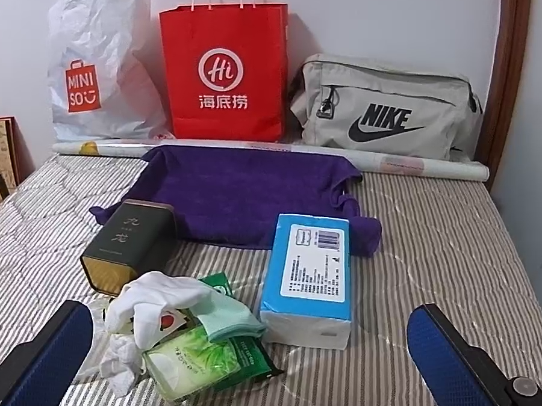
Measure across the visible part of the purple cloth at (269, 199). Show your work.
Actual size ≈ 34.9 cm
Endpoints: (128, 190), (359, 205)
Size in pixels = √((359 - 128)² + (205 - 190)²) = 231 px
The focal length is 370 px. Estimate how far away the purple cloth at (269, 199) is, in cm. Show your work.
Distance = focal length × actual size / size in pixels = 370 × 34.9 / 231 = 55.9 cm
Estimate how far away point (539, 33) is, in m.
0.519
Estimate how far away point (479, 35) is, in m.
0.648
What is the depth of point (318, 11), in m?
0.688
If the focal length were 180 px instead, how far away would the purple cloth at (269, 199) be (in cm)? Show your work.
Distance = focal length × actual size / size in pixels = 180 × 34.9 / 231 = 27.2 cm
